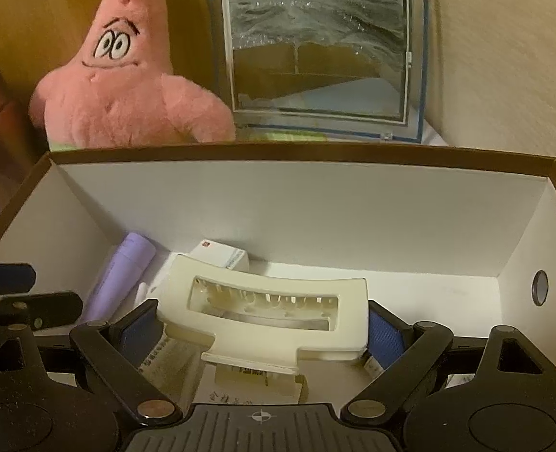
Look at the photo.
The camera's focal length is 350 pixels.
between the surface at (329,169) and the surface at (318,355) which is further from camera
Format: JSON

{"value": "surface at (329,169)"}

quick q: the surface at (44,256) under 0.1 m from the cam? Format: JSON

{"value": false}

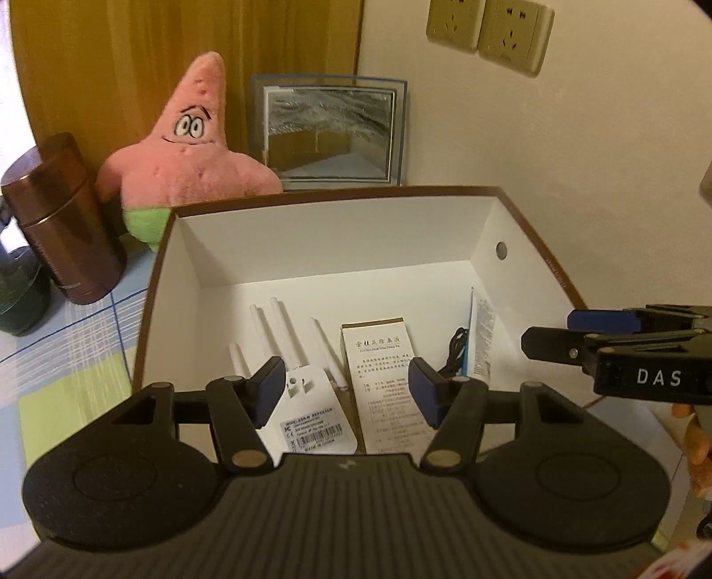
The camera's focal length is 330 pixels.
between the surface at (203,468) and the surface at (435,103) which is further from camera
Format: JSON

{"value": "surface at (435,103)"}

quick q: the surface at (366,197) under 0.17 m from the cam? Format: JSON

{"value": false}

